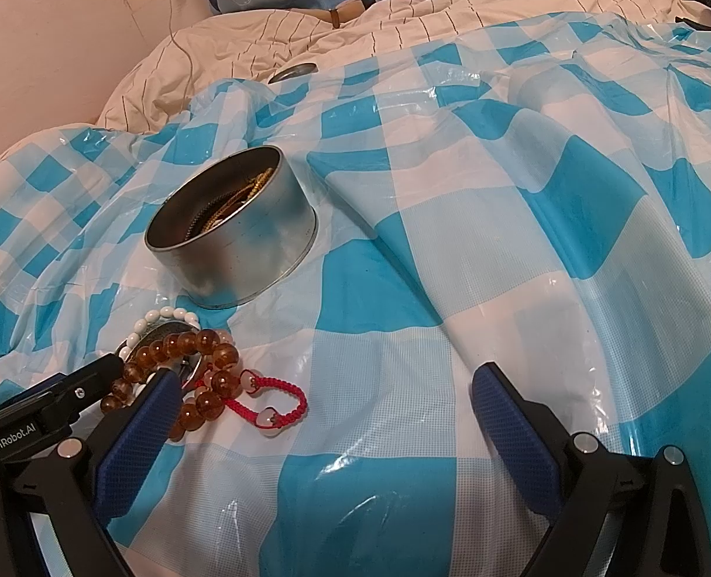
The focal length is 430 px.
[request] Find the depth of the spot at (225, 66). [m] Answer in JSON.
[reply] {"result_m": 0.555}
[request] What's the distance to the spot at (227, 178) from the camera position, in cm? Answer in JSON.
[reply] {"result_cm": 18.2}
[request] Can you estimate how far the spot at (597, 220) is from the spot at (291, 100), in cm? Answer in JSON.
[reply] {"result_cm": 36.7}
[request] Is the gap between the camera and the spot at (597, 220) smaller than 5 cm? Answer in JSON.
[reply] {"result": false}
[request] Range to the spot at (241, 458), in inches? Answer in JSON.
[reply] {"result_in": 3.8}
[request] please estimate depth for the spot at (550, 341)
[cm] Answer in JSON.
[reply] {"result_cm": 8.5}
